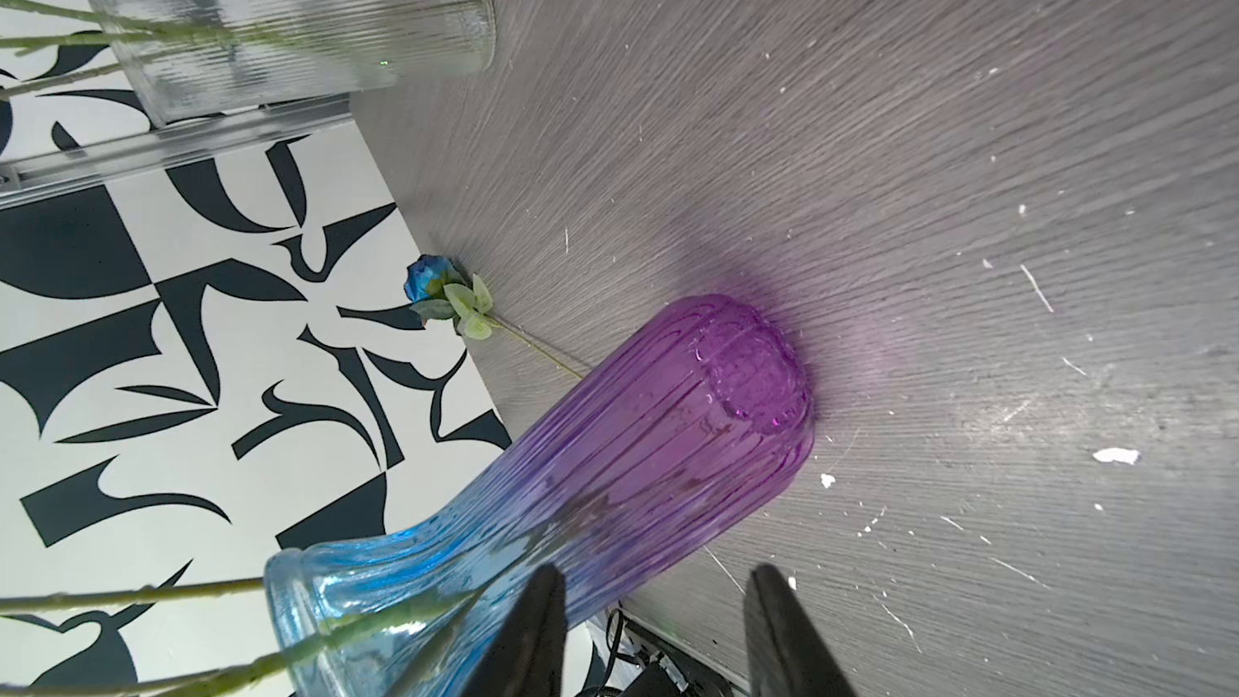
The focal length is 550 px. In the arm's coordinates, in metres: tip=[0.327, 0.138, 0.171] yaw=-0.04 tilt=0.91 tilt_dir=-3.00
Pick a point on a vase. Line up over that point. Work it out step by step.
Vase: pixel (624, 460)
Spot straight below the gripper: (1039, 257)
Error right in the image ~ -0.088 m
Error up in the image ~ -0.098 m
Image right, in the arm's axes = (cos(yaw), sin(yaw)) = (cos(-0.04), sin(-0.04)) = (0.999, -0.040)
Image up, in the arm's axes = (-sin(yaw), cos(yaw)) = (0.040, 0.999)
Move = error right * image right + error up * image up = -0.088 * (0.999, -0.040) + (-0.098) * (0.040, 0.999) = (-0.092, -0.094) m
Goal = tip + move = (0.327, 0.138) + (-0.092, -0.094) = (0.235, 0.044) m
Distance to move = sqrt((-0.092)**2 + (-0.094)**2) = 0.132 m
Lined up before moving (within 0.02 m)? 0.132 >= 0.02, so no
